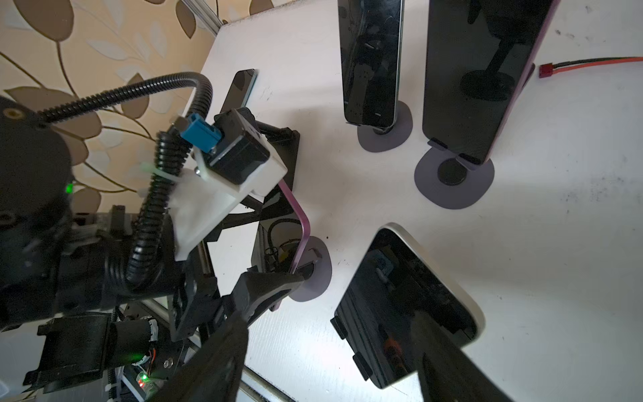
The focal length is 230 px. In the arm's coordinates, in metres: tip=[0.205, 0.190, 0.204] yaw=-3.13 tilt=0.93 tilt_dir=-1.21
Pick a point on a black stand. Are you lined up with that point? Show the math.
Black stand: at (376, 140)
Going straight down, the gripper lands at: (376, 313)
Error right in the picture ≈ -0.010 m
Error up in the picture ≈ 0.214 m
Picture right, in the arm's axes = (cos(yaw), sin(yaw)) = (cos(-3.13), sin(-3.13)) = (-1.000, -0.012)
Picture up, in the arm's axes = (-sin(yaw), cos(yaw)) = (0.012, -1.000)
Move = error right · picture right + error up · picture up = -0.010 · (-1.000, -0.012) + 0.214 · (0.012, -1.000) = (0.013, -0.214) m
New position = tip + move = (0.205, 0.190) + (0.013, -0.214) = (0.218, -0.024) m
Length of the move = √(0.013² + (-0.214)²) = 0.214 m
Lined up (within 0.02 m)? 0.214 ≥ 0.02, so no
